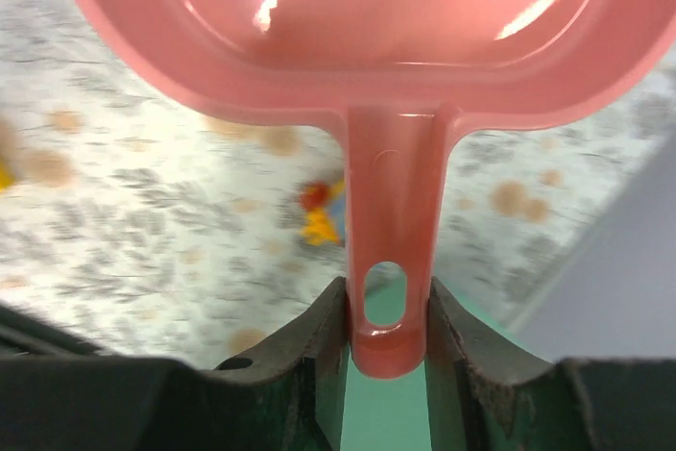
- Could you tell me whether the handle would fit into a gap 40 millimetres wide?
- Yep
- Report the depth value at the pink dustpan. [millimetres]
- About 114 millimetres
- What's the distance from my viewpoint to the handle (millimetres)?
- About 104 millimetres
